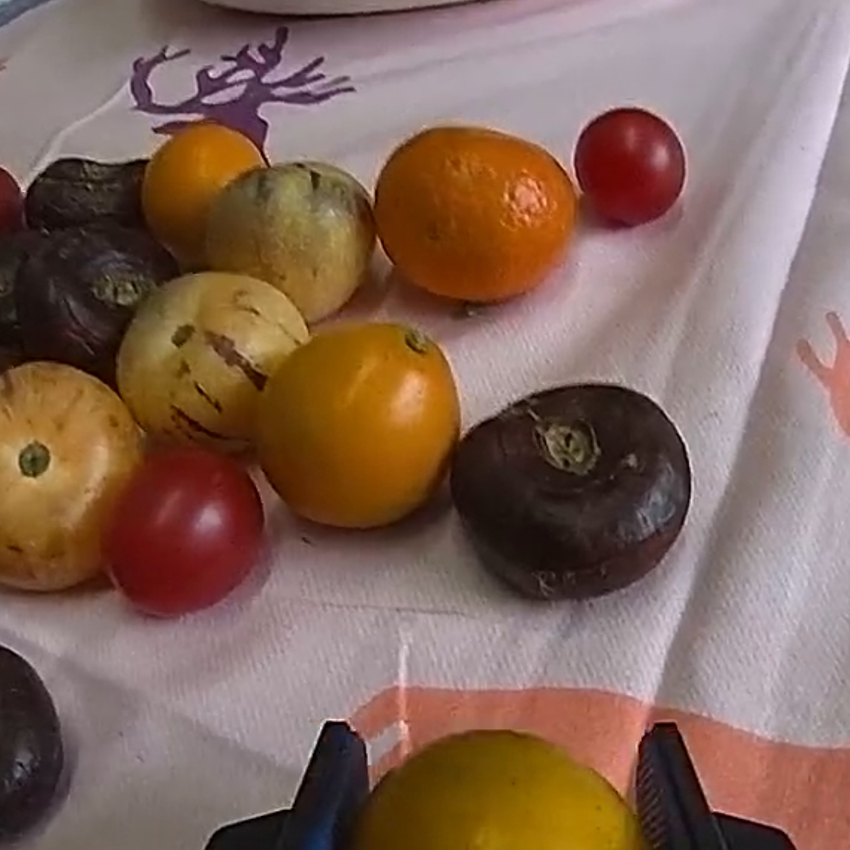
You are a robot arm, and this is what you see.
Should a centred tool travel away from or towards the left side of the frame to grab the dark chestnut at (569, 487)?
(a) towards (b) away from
(b) away from
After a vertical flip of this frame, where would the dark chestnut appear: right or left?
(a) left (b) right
(b) right
